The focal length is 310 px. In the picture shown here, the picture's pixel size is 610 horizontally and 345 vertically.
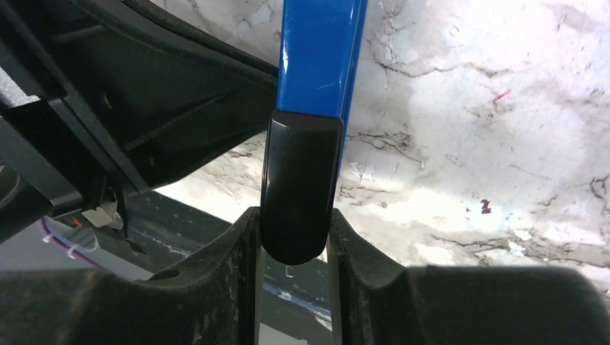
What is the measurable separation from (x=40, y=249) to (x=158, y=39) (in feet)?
1.402

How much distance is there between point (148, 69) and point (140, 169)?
0.040m

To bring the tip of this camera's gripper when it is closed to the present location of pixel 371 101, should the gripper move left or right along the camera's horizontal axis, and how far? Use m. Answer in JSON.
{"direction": "right", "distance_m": 0.037}

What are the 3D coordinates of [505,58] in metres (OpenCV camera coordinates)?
(0.081, -0.047, 0.126)

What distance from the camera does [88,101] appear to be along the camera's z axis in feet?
0.335

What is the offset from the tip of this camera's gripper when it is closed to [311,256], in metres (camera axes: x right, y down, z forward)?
(0.007, 0.013, -0.026)

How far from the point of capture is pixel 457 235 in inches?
7.09

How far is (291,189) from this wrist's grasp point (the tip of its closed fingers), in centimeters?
4.0

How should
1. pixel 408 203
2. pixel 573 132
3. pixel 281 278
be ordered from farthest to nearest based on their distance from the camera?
pixel 281 278 > pixel 408 203 > pixel 573 132

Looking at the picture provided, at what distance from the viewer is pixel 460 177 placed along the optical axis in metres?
0.160

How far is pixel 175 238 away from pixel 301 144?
224 mm

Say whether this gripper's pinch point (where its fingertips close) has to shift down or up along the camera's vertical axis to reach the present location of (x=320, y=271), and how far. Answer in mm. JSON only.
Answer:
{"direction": "down", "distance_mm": 56}

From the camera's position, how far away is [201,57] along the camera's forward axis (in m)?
0.116

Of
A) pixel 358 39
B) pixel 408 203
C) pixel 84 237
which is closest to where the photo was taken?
pixel 358 39

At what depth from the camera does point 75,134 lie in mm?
107

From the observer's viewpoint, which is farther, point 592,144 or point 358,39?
point 592,144

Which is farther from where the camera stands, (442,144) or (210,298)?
(442,144)

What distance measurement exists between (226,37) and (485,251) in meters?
0.187

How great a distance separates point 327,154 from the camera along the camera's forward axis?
4.17 inches

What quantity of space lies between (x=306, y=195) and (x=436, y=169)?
0.085m

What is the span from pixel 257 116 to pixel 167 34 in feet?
0.163

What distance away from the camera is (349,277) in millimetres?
71

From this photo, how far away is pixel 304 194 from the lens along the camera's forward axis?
4.42 inches

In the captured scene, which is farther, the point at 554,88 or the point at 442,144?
the point at 442,144

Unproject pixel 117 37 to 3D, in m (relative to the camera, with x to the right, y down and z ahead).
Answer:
(-0.063, -0.045, 0.102)

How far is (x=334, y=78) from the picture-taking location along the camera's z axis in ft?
0.333

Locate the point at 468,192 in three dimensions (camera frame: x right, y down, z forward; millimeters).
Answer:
(85, 9, 163)
